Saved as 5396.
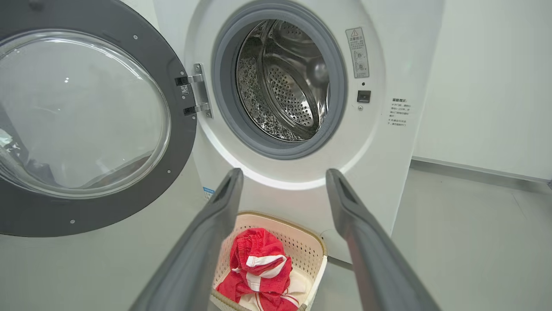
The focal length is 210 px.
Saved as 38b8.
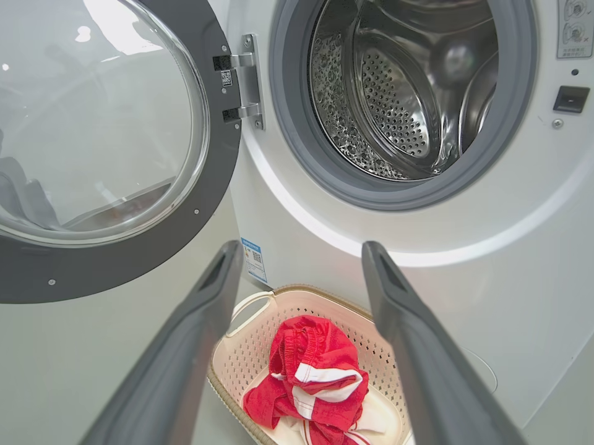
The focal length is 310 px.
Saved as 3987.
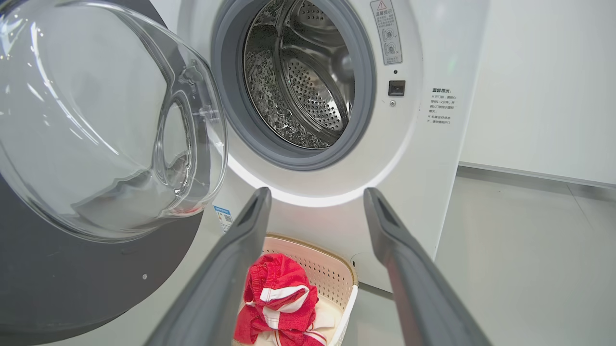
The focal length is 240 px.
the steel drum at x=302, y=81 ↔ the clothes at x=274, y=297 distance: 662 millimeters.
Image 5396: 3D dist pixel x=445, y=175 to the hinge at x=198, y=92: 1054 millimeters.
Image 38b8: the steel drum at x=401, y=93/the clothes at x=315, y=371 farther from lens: The steel drum.
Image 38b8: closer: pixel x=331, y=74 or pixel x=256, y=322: Pixel x=256, y=322.
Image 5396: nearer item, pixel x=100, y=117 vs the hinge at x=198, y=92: Pixel x=100, y=117.
